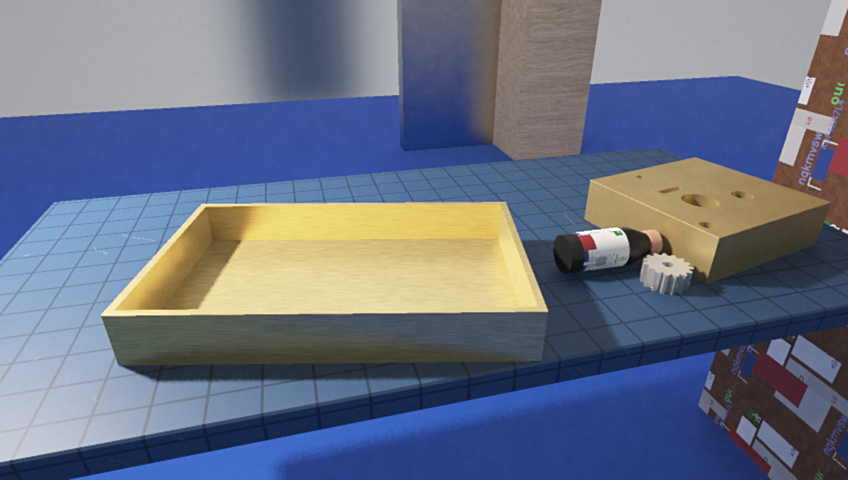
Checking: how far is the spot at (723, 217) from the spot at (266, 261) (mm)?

527mm

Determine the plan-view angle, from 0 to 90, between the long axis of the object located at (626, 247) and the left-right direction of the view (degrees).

14 deg

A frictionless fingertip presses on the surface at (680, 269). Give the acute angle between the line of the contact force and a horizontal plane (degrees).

89 deg

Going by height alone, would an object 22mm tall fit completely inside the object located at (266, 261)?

yep

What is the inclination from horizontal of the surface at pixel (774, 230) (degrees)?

90 deg

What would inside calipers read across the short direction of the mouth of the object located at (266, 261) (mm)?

216mm

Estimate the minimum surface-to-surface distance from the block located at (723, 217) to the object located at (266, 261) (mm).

138mm

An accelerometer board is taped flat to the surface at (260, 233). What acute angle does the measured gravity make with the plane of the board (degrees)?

0 deg

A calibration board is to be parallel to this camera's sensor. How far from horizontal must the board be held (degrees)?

62 deg

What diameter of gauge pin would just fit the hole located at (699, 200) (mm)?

42mm

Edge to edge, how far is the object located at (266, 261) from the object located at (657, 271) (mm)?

138mm

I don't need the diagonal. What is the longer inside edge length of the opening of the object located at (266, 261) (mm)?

359mm

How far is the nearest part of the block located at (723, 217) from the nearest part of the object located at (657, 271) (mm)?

13mm

